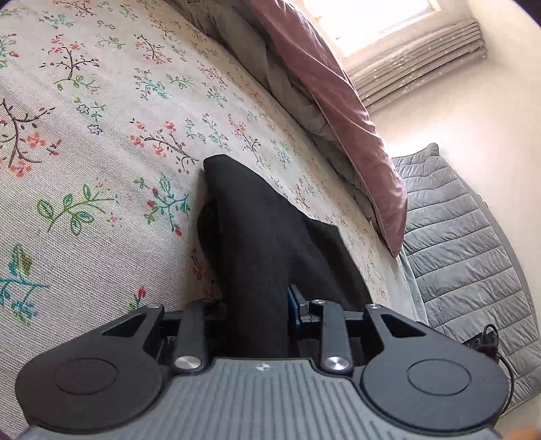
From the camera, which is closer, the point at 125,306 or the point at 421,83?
the point at 125,306

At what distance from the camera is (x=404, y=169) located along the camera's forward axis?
1.50m

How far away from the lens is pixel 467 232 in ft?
3.40

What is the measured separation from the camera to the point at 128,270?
120mm

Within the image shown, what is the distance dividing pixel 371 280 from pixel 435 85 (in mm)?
2465

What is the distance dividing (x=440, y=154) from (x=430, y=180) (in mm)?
367

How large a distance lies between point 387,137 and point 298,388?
2.37 m

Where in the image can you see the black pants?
[256, 244]

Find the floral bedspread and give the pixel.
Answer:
(84, 142)

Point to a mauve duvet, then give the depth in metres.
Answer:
[324, 91], 0.515 metres

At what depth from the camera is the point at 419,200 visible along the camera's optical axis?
1308mm

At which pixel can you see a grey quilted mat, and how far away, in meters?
(466, 244), 1.003 meters

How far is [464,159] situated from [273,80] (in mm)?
1643

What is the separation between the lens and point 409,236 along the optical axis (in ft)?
4.01

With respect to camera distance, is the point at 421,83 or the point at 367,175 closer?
the point at 367,175

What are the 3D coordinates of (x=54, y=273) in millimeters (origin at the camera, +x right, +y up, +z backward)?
(-98, -20, -86)

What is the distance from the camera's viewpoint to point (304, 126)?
57.3 cm

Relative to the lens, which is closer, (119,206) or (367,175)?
(119,206)

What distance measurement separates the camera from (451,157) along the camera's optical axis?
1.39m

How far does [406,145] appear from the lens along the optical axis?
1.76 m

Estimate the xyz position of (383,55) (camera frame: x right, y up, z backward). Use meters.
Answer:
(1.116, 1.635, -1.713)
